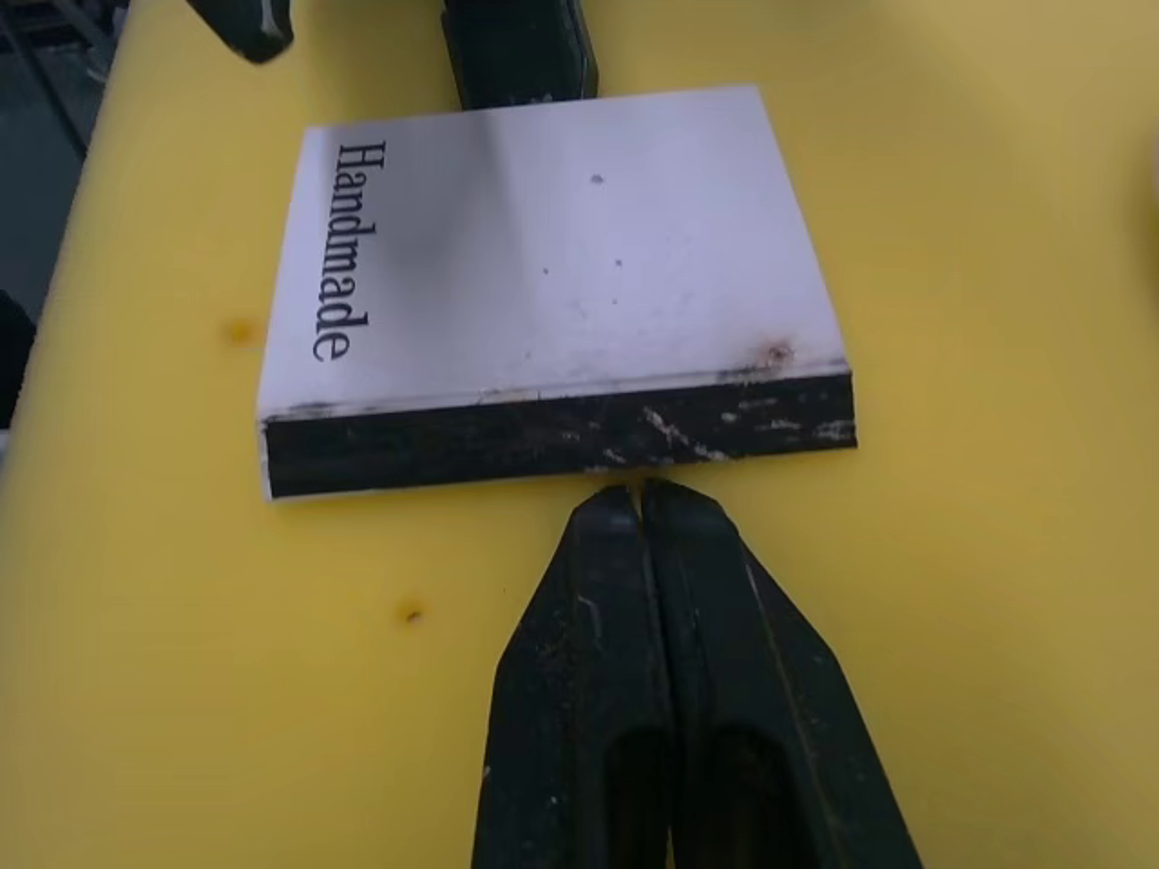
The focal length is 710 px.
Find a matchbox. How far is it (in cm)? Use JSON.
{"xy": [551, 254], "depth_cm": 10.8}
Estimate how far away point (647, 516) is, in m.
0.09
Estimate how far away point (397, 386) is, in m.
0.10
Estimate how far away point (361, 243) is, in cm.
11.1
